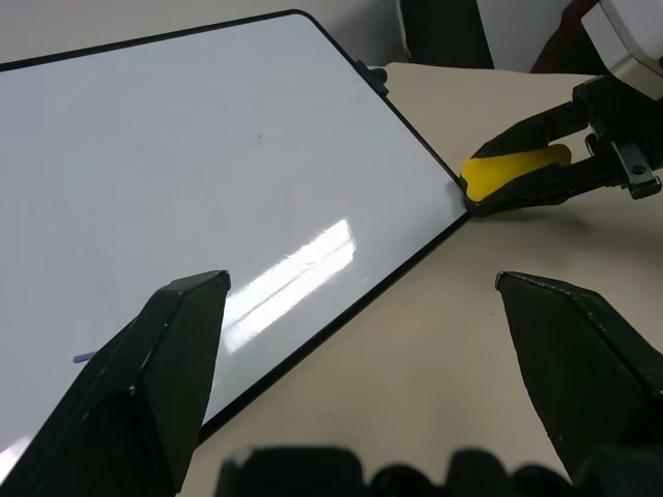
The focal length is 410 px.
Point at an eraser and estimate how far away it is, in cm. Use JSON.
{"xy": [513, 172], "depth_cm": 25.3}
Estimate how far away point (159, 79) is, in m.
0.225
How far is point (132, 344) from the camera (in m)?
0.065
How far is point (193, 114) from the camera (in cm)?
22.2
